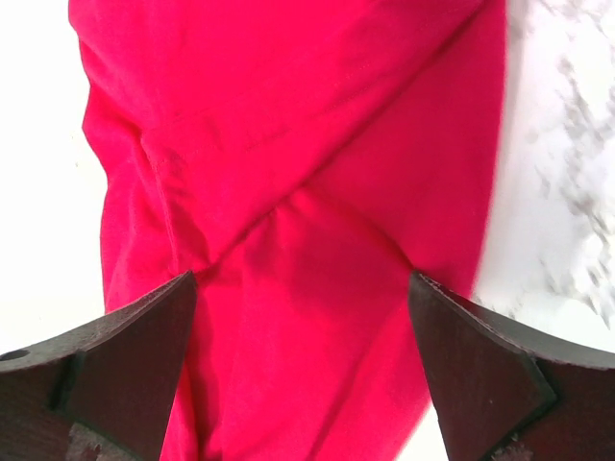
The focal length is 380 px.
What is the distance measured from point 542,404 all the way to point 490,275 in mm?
83

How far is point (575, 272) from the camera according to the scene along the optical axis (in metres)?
0.130

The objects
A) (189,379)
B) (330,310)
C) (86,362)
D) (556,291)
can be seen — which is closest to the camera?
(86,362)

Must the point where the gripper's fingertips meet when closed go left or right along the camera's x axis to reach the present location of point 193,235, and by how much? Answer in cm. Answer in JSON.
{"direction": "left", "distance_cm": 5.2}

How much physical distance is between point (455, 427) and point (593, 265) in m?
0.075

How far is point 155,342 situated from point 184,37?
0.435ft

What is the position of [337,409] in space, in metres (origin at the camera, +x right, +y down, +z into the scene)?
(0.015, 0.083, 0.174)

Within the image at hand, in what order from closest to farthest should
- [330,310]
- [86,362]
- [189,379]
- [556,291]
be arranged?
[86,362] < [556,291] < [330,310] < [189,379]

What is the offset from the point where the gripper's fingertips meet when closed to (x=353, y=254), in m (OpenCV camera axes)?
(0.022, -0.011, 0.009)

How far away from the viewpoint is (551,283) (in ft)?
0.438

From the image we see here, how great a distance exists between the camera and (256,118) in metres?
0.158

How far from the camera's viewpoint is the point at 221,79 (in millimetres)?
164

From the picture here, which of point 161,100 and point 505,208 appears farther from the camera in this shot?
point 161,100

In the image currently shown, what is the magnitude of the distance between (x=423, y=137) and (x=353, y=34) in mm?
46

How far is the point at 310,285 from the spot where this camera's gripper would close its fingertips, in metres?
0.019

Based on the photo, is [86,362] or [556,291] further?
[556,291]

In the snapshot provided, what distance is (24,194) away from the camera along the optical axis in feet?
0.886

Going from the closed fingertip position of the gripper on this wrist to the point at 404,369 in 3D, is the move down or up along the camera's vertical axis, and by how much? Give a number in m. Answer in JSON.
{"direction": "down", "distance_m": 0.038}

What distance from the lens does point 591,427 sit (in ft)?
0.188

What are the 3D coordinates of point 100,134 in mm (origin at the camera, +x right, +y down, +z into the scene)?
(-115, -54, 208)

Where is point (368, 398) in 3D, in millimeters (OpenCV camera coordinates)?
(28, 75, 168)

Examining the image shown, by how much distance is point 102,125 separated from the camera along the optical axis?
0.206m

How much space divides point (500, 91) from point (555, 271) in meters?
0.066

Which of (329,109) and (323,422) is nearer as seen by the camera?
(329,109)

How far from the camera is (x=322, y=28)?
143mm

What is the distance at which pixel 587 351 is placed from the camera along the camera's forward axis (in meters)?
0.075

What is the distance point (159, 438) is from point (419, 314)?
0.094 metres
